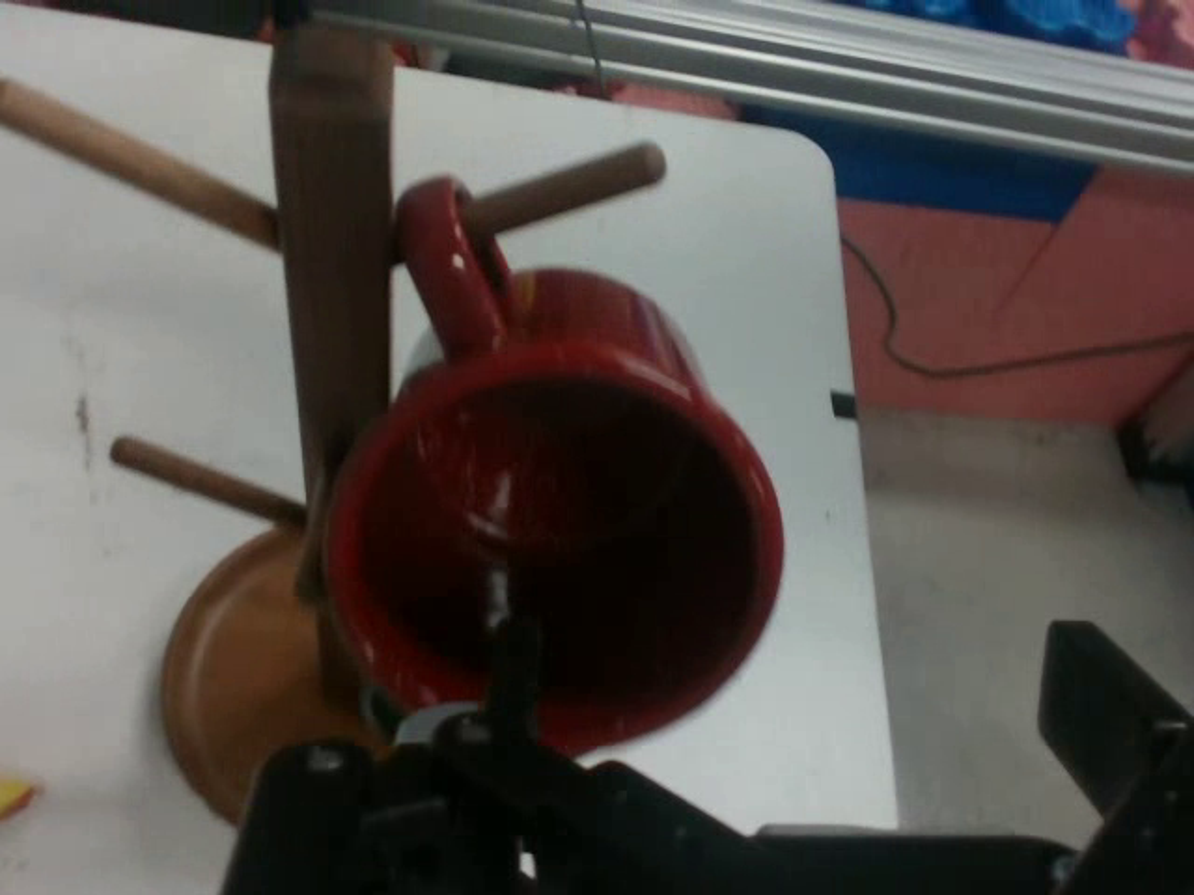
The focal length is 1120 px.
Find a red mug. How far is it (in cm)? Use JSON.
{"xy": [556, 476], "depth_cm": 32.0}
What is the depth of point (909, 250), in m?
1.15
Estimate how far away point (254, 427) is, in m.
0.54
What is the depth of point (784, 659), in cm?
51.6
